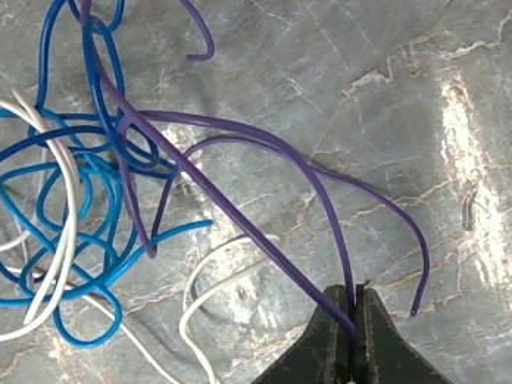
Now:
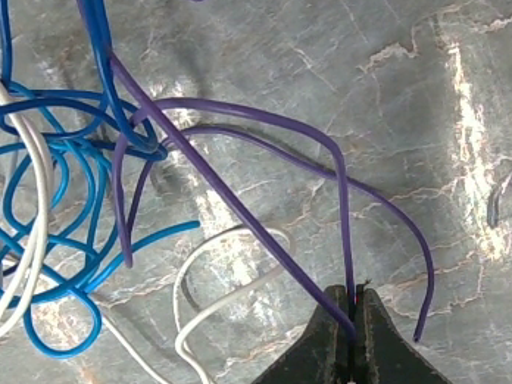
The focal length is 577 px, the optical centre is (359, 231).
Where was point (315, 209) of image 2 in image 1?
[308, 219]
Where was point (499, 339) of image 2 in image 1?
[480, 333]
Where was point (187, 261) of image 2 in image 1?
[195, 269]
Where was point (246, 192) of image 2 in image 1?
[247, 205]
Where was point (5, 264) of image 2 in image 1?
[34, 273]
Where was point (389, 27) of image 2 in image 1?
[367, 57]
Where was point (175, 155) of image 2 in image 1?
[184, 175]
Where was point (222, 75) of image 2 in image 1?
[224, 103]
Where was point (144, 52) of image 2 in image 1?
[157, 85]
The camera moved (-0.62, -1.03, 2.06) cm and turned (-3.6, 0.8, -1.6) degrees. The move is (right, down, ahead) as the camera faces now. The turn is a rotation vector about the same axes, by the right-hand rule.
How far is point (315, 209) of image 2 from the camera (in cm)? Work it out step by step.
Match in image 1: (308, 219)
Lens distortion: small
Corrected for the turn = (308, 219) rotated by (3.6, -0.8, 1.6) degrees = (301, 181)
Disparity in y = 181 - 209 = -28 px
Pixels from centre = 181 - 231 = -50 px
Depth = (focal length * move down - pixels from centre * move ahead) / disparity = (577 * (-1.03) - (-50) * 2.06) / (-28) = (-594.31 - (-103)) / (-28) = -491.31 / (-28) = 17.5 cm
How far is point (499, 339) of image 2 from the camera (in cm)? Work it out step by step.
Match in image 1: (480, 333)
Lens distortion: small
Corrected for the turn = (480, 333) rotated by (3.6, -0.8, 1.6) degrees = (468, 299)
Disparity in y = 299 - 339 = -40 px
Pixels from centre = 299 - 231 = 68 px
Depth = (focal length * move down - pixels from centre * move ahead) / disparity = (577 * (-1.03) - 68 * 2.06) / (-40) = (-594.31 - 140.08) / (-40) = -734.39 / (-40) = 18.4 cm
